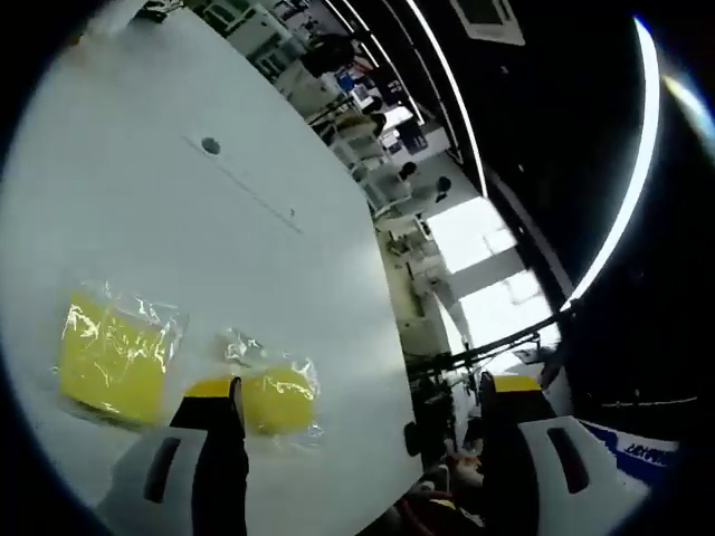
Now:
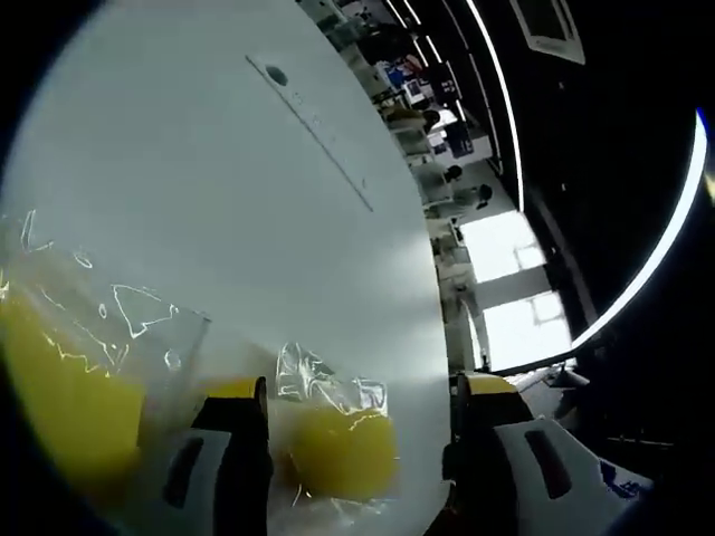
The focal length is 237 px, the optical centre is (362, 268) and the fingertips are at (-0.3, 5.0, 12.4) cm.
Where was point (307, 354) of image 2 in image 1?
[245, 336]
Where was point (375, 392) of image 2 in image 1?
[298, 362]
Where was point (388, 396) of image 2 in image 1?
[325, 376]
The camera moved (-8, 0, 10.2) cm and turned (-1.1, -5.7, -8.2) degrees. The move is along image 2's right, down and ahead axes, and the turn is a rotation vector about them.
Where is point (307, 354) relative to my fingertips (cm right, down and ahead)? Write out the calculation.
In image 1: (245, 336)
Lens distortion: too large to triangulate
Depth by eye ~ 16.1 cm
Right of the camera ~ -4.0 cm
Down from the camera ~ 6.3 cm
From the fingertips = (right, down, depth) - fingertips = (-4.0, 6.3, 16.1) - (-0.3, 5.0, 12.4) = (-3.7, 1.3, 3.7) cm
Would closing now pinch that exact spot? no
